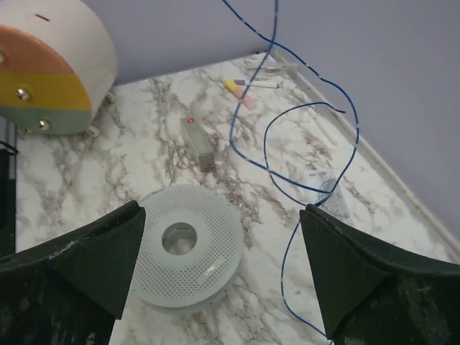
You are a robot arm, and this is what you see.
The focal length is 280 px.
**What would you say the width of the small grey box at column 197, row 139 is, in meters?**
0.041

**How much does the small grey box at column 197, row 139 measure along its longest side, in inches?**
4.8

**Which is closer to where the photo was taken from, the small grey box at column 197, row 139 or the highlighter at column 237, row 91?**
small grey box

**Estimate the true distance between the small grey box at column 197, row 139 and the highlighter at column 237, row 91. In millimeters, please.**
235

